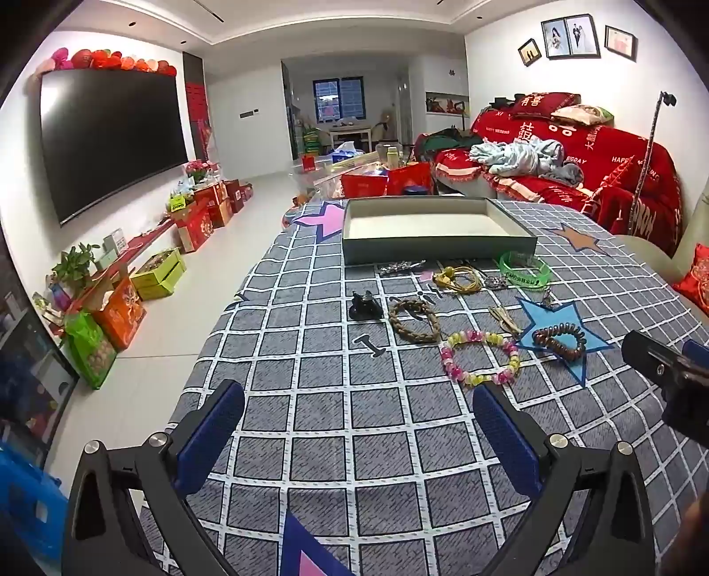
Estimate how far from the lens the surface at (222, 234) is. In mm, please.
2194
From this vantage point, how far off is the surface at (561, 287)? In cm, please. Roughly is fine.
29
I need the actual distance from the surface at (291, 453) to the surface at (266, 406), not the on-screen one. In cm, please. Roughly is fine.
5
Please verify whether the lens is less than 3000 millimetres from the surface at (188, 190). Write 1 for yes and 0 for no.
1
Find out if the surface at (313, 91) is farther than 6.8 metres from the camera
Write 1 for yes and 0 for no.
0
